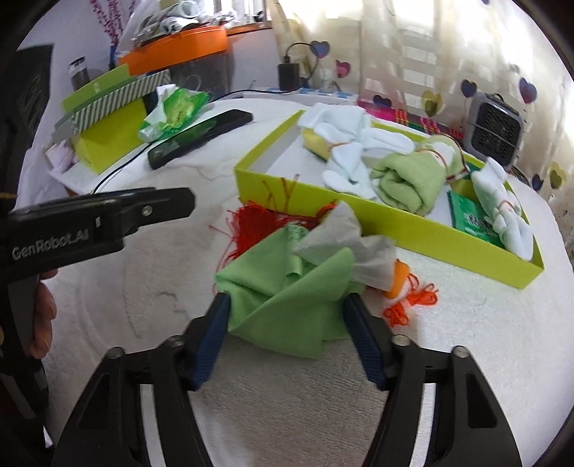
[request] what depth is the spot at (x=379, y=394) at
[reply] 88 millimeters
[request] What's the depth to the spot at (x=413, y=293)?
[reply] 123 millimeters
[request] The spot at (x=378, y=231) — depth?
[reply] 142 millimeters
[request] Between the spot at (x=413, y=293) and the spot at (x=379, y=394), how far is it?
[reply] 68 millimeters
